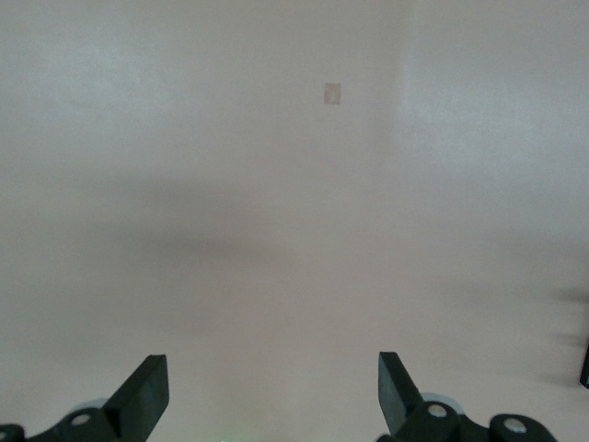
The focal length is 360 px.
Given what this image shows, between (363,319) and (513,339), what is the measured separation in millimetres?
251

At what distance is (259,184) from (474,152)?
32.6cm

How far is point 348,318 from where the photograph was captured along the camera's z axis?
0.59m

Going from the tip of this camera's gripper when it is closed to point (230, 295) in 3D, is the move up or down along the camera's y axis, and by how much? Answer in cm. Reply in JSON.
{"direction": "down", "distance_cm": 5.5}

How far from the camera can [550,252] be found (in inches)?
21.72

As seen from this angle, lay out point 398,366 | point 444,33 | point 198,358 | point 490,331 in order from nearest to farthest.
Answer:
point 398,366 < point 444,33 < point 490,331 < point 198,358

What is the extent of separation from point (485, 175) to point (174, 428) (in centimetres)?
69.8

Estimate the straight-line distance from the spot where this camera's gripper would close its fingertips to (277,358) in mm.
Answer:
486

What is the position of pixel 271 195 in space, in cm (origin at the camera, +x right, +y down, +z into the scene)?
(-4.1, -4.6, 56.0)

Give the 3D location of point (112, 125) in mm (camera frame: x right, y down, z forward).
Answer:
(-287, -155, 552)

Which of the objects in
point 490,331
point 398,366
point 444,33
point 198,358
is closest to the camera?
point 398,366

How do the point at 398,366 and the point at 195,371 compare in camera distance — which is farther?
the point at 195,371

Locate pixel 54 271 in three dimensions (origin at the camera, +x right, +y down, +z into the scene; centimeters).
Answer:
(-41.8, 8.0, 61.0)

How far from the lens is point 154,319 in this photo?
0.62 meters

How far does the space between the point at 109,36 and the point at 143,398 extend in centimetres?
57.1

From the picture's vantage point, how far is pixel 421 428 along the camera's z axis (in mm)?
97

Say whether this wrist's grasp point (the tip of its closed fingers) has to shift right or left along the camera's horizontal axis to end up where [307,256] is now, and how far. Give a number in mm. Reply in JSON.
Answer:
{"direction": "right", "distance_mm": 27}

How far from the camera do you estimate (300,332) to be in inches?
23.85

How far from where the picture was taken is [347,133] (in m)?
0.53

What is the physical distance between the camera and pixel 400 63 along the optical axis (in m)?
0.51

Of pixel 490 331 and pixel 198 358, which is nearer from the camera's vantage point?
pixel 490 331

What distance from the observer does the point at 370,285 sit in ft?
1.91

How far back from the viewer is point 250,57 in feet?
1.70

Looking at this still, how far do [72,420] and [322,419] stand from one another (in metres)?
0.62

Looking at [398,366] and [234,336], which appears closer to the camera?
[398,366]

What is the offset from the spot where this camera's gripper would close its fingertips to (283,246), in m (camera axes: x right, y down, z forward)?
(-0.011, -0.028, 0.411)

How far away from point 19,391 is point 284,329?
521 mm
